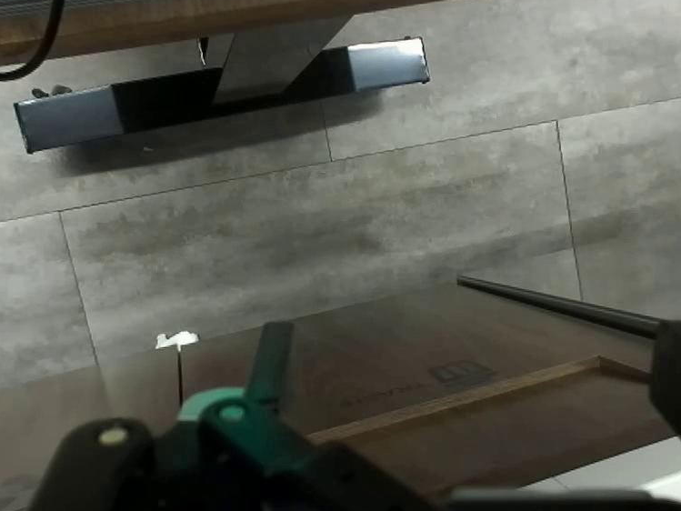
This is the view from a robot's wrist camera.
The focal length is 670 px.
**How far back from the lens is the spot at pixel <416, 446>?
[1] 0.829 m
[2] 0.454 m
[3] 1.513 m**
[2] 0.454 m

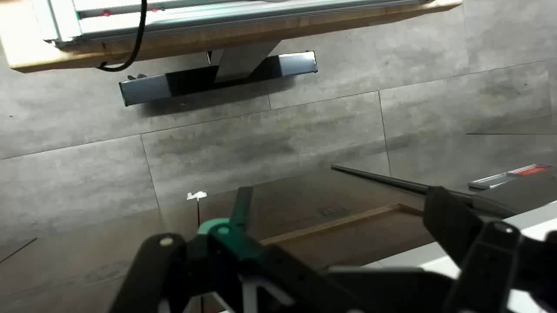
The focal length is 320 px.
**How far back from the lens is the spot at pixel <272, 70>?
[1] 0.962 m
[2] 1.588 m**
[1] 0.962 m

